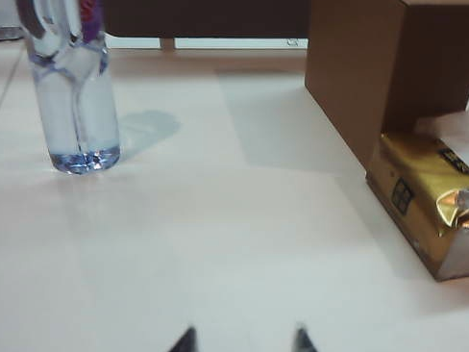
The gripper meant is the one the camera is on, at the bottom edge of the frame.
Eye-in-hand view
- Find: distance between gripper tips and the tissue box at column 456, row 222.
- approximately 0.262 metres
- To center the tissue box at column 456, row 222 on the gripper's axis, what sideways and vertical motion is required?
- right 0.131 metres, then down 0.110 metres
